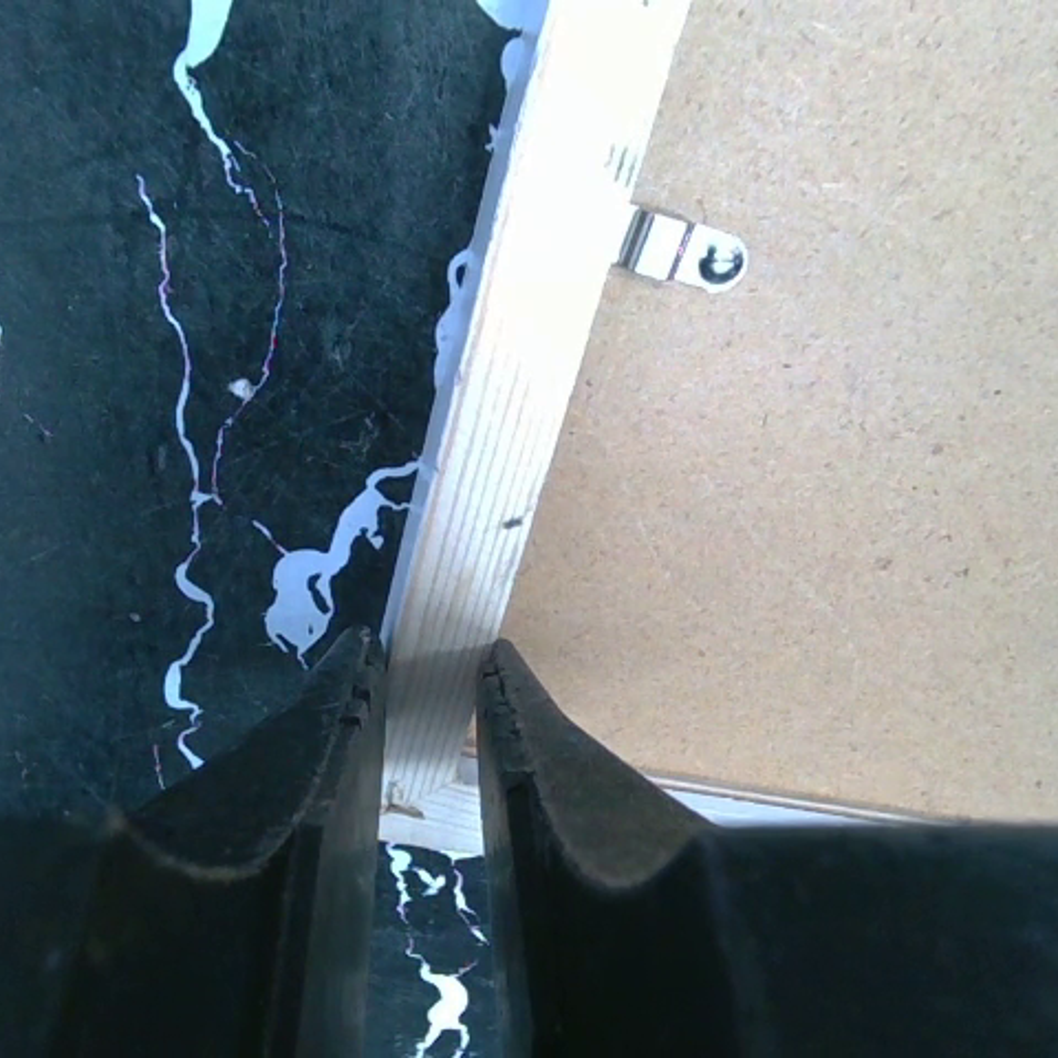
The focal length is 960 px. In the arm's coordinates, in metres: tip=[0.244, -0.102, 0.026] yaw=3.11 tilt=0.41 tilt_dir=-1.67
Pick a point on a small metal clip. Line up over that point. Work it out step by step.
Small metal clip: at (673, 247)
Where the gripper would land: (430, 651)
Gap right in the picture ≈ 0.034 m
Gap up in the picture ≈ 0.060 m
Picture right, in the arm's axes = (cos(yaw), sin(yaw)) = (cos(3.11), sin(3.11)) = (-1.000, 0.032)
Picture up, in the arm's axes = (-sin(yaw), cos(yaw)) = (-0.032, -1.000)
Move = gap right × picture right + gap up × picture up = 0.034 × (-1.000, 0.032) + 0.060 × (-0.032, -1.000) = (-0.036, -0.059) m
Goal = tip + move = (0.244, -0.102) + (-0.036, -0.059) = (0.208, -0.161) m
Length of the move = √((-0.036)² + (-0.059)²) = 0.069 m
Lined up to begin with (within 0.02 m)? 0.069 ≥ 0.02, so no
